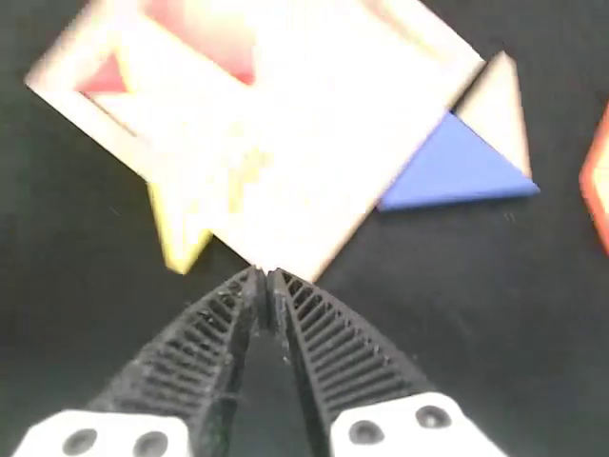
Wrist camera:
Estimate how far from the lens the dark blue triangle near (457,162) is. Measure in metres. 0.170 metres
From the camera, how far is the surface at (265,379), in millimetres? 170 millimetres
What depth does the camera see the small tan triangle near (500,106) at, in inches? 6.8 inches
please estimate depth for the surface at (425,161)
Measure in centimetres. 17.0 centimetres
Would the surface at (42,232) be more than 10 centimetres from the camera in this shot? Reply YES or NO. YES
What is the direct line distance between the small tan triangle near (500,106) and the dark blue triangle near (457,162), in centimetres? 2.9 centimetres
